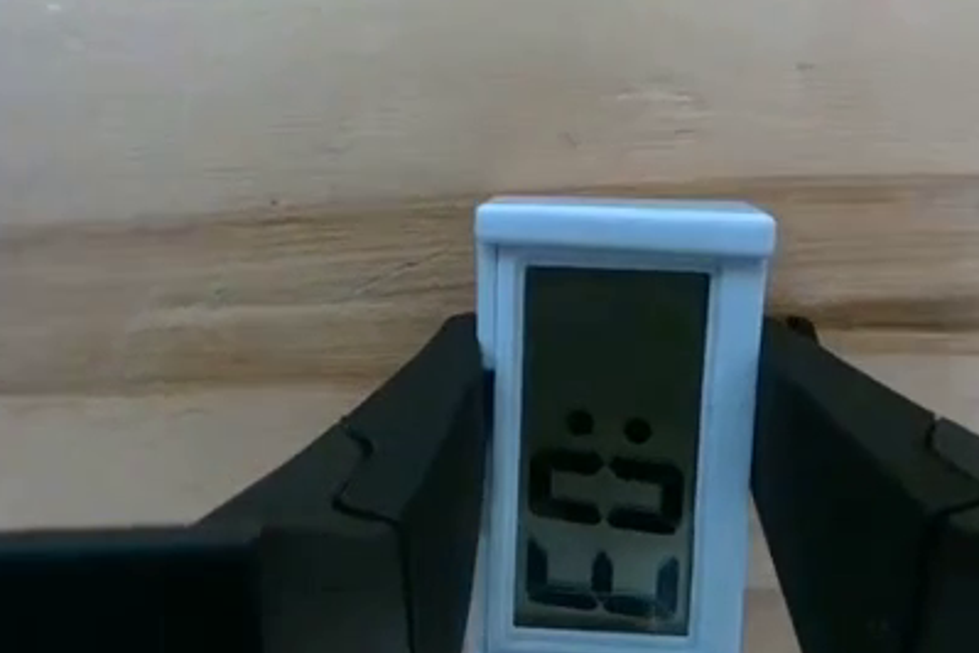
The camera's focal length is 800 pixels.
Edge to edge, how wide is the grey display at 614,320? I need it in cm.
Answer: 2.0 centimetres
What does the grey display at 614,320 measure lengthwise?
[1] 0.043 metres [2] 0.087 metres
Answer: [1] 0.043 metres
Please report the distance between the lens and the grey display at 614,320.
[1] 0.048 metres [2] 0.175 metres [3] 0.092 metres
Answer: [3] 0.092 metres
